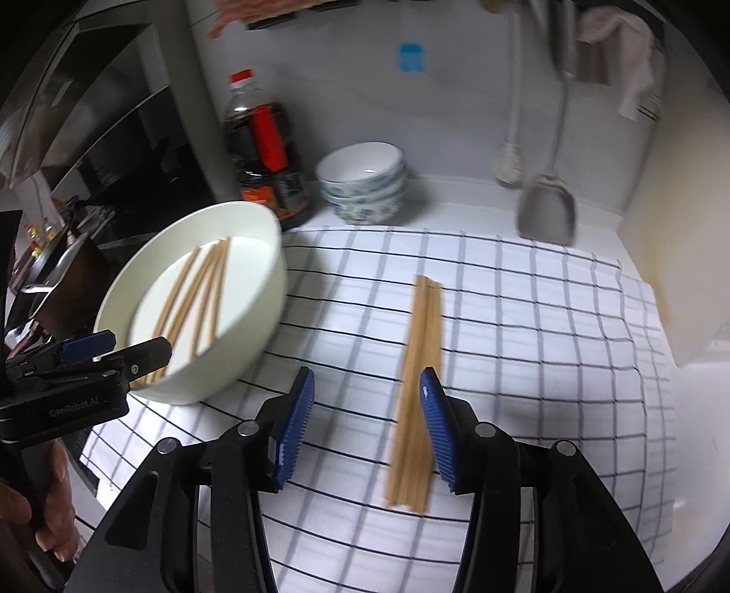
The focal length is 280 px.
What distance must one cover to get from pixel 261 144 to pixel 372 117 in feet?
0.54

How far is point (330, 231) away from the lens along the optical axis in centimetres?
37.2

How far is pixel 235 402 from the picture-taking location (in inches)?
9.86

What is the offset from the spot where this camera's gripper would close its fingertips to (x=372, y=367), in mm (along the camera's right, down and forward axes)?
(5, 17, 133)

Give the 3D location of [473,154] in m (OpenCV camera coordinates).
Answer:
(0.160, -0.234, 0.350)

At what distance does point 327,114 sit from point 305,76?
0.07m

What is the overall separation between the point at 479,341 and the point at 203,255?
1.289 feet

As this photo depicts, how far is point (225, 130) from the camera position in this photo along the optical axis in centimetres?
29.4

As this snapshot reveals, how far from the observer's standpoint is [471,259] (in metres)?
0.32

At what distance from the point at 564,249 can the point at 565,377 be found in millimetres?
170

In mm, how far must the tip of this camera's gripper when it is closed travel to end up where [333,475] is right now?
128

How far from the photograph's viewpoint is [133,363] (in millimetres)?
111

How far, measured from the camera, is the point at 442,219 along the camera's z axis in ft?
1.29

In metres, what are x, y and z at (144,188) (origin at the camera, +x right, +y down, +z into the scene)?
(-0.455, -0.252, 0.398)

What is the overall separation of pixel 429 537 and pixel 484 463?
0.17 metres

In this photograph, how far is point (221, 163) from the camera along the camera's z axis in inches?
15.87

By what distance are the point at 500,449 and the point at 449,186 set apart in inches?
16.42

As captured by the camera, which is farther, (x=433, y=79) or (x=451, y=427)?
(x=433, y=79)

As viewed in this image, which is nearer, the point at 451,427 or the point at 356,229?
the point at 451,427

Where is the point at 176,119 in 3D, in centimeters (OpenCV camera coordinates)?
(-29.3, -29.6, 28.1)

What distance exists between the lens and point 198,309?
0.30 metres

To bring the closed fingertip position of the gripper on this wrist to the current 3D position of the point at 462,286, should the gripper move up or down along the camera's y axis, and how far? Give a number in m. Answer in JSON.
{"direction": "up", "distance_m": 0.065}

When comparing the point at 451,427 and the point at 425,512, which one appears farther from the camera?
the point at 425,512

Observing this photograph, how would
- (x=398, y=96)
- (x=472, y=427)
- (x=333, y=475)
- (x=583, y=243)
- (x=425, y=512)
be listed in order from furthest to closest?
(x=583, y=243), (x=398, y=96), (x=333, y=475), (x=425, y=512), (x=472, y=427)

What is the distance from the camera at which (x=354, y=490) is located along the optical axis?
19.5 cm

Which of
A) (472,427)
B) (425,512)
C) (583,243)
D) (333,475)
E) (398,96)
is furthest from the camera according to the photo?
(583,243)

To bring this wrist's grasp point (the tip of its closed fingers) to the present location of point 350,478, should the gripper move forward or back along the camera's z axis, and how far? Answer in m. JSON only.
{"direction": "forward", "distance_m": 0.072}
